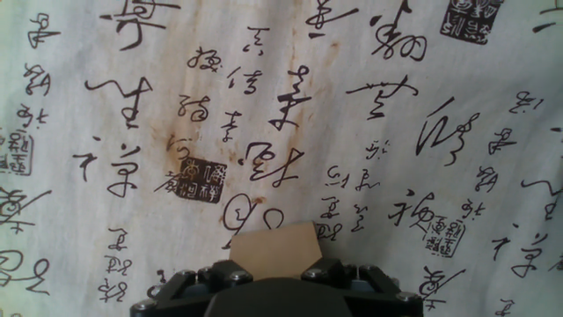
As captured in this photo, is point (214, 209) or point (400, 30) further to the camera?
point (214, 209)

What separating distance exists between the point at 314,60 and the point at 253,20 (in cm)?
4.4

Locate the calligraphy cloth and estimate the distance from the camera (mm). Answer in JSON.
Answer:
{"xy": [397, 176], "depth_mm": 280}

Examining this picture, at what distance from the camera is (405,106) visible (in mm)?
264

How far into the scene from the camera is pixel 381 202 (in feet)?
0.932

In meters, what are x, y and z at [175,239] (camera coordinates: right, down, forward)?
(-0.076, 0.059, 0.281)

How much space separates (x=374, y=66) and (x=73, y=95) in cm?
18.9

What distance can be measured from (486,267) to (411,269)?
0.059 m

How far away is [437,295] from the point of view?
30.9 cm

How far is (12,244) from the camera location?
0.272 meters

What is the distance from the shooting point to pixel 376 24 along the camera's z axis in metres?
0.246

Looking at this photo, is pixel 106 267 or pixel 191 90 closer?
pixel 191 90

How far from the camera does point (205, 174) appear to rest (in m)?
0.269

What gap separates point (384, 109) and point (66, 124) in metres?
0.206

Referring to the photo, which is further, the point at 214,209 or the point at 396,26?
the point at 214,209

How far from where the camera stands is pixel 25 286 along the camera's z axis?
281mm

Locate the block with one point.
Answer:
(274, 248)

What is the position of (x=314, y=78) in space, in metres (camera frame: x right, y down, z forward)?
(0.019, -0.048, 0.253)

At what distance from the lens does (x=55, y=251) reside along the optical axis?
27.6 cm
